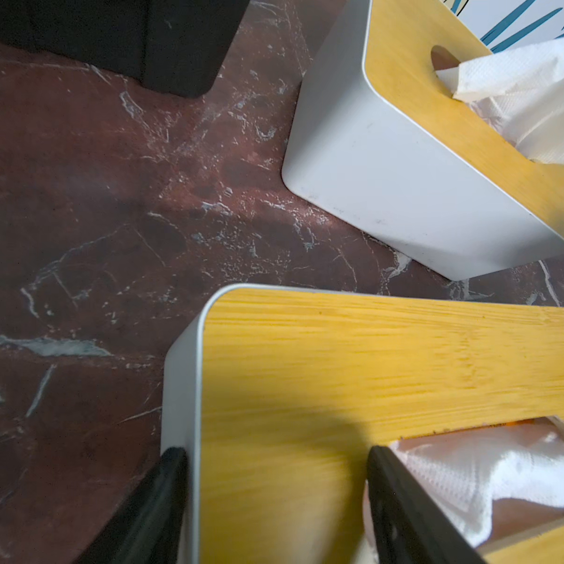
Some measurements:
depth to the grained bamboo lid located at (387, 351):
11 centimetres
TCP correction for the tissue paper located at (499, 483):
right by 8 centimetres; down by 2 centimetres
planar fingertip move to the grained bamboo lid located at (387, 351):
right by 4 centimetres; up by 2 centimetres
